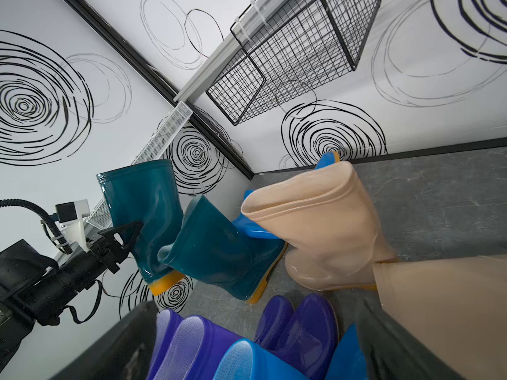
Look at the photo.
Prompt: how far r the fingers from the tan boot at (316, 210)
Response: 17.8 cm.

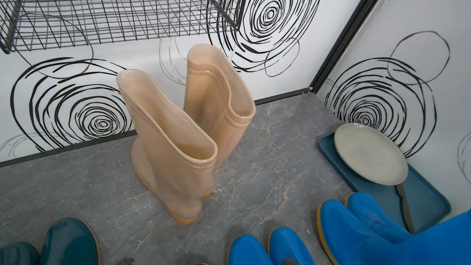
Prompt: how far r the fingers from the tan boot at (208, 93)
Response: 24.7 cm.

